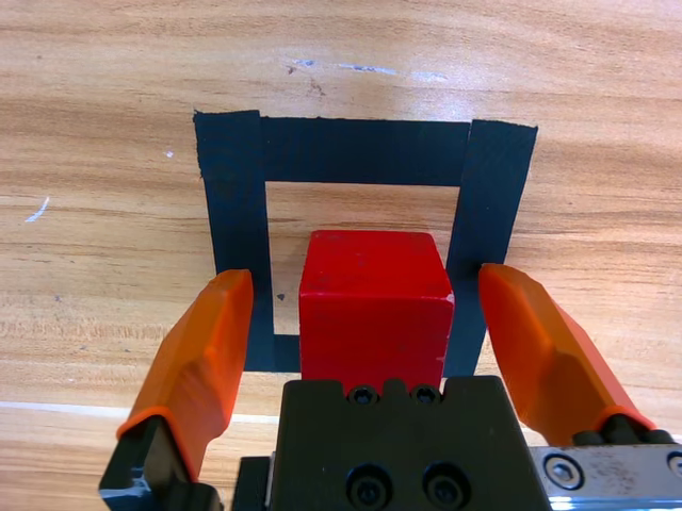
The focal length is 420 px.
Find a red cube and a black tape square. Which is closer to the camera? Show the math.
Red cube: at (374, 306), depth: about 10.7 cm
Black tape square: at (363, 151), depth: about 12.9 cm
Compare the depths: 10.7 < 12.9
Closer to the camera: red cube
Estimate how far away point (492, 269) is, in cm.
13.2
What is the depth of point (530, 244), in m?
0.14
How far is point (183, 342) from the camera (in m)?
0.10
